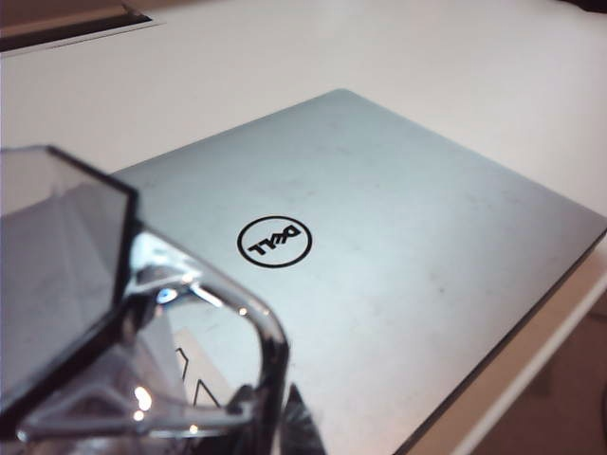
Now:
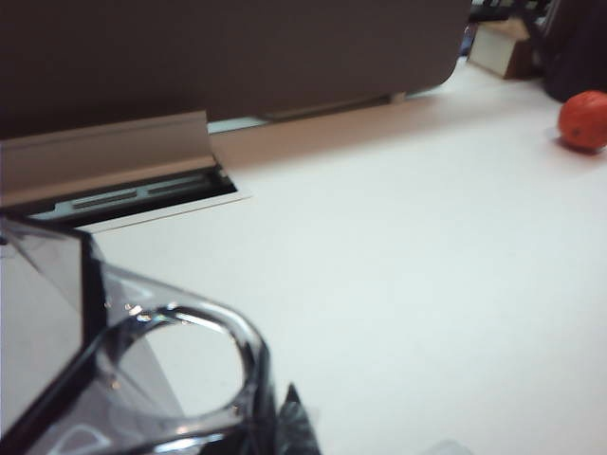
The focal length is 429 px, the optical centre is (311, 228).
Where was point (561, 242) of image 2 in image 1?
[418, 26]
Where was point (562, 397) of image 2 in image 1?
[419, 85]
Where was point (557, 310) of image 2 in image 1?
[415, 54]
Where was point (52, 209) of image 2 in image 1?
out of view
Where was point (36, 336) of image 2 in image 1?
[7, 104]
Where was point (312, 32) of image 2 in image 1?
out of view
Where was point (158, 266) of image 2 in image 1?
[97, 63]
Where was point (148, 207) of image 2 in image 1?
[74, 38]
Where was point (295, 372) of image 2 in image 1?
[227, 96]
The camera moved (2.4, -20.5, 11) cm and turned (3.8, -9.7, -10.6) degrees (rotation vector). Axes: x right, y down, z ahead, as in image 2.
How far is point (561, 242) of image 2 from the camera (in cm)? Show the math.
Same point in image 1: (418, 26)
Lens distortion: small
With the camera's turn undone = (418, 26) rotated by (-3.8, 9.7, 10.6) degrees = (530, 78)
Disparity in y = 78 − 242 = -164 px
Pixels from centre = 78 − 228 = -150 px
Depth = (focal length × move down − pixels from centre × move ahead) ÷ disparity = (429 × (-20.5) − (-150) × 11) ÷ (-164) = (-8794.5 − (-1650)) ÷ (-164) = -7144.5 ÷ (-164) = 43.6 cm
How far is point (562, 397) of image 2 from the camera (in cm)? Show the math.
Same point in image 1: (419, 85)
Lens distortion: small
With the camera's turn undone = (419, 85) rotated by (-3.8, 9.7, 10.6) degrees = (521, 138)
Disparity in y = 138 − 397 = -259 px
Pixels from centre = 138 − 228 = -90 px
Depth = (focal length × move down − pixels from centre × move ahead) ÷ disparity = (429 × (-20.5) − (-90) × 11) ÷ (-259) = (-8794.5 − (-990)) ÷ (-259) = -7804.5 ÷ (-259) = 30.1 cm
